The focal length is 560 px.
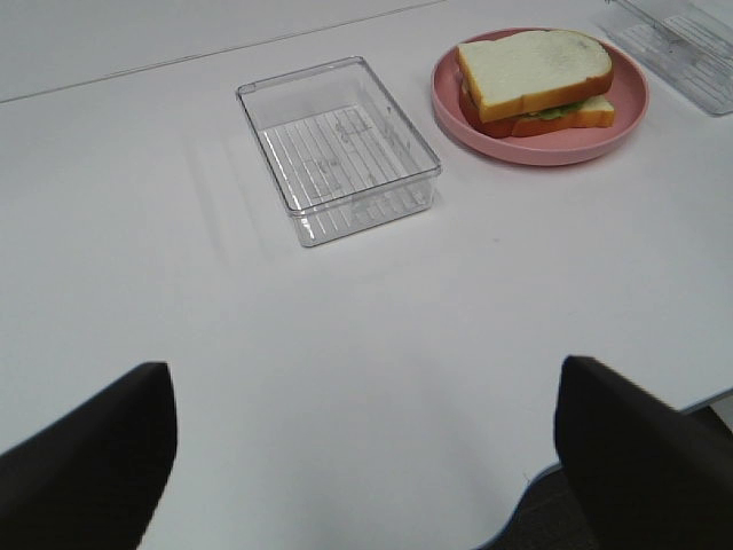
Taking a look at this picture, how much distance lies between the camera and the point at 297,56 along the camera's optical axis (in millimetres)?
671

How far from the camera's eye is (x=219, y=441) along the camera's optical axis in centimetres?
36.9

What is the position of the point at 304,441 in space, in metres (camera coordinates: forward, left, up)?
(0.367, 0.039, -0.124)

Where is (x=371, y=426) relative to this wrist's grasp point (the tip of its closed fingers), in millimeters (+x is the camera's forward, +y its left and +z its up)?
(250, -5, -84)

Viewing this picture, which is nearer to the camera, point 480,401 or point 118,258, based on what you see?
point 480,401

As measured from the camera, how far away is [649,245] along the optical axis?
462mm

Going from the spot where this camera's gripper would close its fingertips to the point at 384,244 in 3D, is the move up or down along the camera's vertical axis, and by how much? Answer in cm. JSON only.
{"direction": "up", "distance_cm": 3.6}

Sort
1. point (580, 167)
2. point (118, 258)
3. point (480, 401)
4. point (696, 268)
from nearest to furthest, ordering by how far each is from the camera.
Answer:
point (480, 401)
point (696, 268)
point (118, 258)
point (580, 167)

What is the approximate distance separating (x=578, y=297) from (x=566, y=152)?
0.471 feet

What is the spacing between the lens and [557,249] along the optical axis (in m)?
0.463

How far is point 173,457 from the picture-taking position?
0.120m

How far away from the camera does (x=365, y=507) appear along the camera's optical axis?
0.339m

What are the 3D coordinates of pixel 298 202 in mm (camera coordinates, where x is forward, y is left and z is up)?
(511, 60, 43)

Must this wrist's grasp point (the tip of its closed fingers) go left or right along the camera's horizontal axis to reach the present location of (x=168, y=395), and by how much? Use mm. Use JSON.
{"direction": "left", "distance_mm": 40}

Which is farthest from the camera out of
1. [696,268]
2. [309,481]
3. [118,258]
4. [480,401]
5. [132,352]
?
[118,258]

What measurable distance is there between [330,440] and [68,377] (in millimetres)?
195

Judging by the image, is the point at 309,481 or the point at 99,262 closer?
the point at 309,481

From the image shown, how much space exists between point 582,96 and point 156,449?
20.50 inches

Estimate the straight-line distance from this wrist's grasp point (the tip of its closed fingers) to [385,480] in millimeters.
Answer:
253

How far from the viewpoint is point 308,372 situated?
399mm

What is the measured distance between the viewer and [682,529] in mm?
79

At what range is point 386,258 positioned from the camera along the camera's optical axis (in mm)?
465

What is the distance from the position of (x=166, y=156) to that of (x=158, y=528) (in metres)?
0.350

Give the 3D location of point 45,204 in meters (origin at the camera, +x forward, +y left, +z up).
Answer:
(0.523, 0.292, 0.042)

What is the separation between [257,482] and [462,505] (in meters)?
0.125

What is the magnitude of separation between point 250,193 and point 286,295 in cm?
12.6

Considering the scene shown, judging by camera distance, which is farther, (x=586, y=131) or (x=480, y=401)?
(x=586, y=131)
